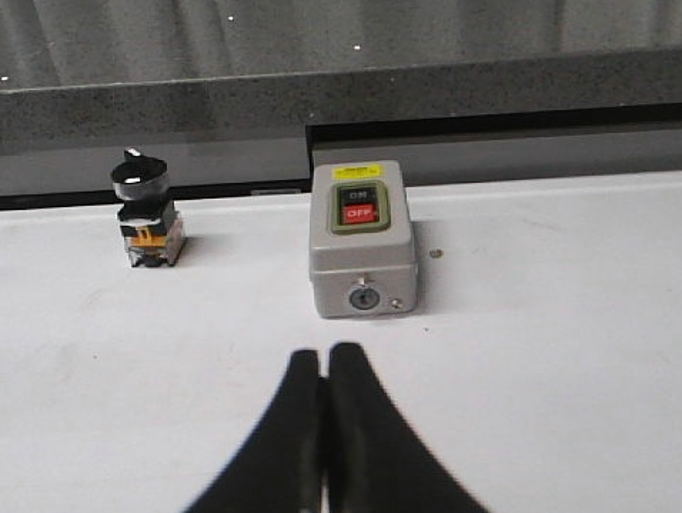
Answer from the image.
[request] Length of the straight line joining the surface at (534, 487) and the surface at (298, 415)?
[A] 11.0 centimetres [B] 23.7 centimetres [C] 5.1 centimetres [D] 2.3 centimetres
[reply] [B]
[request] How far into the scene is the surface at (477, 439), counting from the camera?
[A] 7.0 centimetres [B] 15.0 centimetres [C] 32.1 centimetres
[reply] [C]
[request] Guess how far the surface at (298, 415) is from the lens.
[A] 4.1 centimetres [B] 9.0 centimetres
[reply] [B]
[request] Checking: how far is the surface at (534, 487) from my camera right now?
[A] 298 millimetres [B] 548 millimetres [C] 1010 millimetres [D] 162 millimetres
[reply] [A]
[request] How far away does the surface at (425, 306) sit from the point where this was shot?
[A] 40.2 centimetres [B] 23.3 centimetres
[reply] [A]
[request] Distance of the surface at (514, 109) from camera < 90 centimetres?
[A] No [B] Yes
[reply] [B]
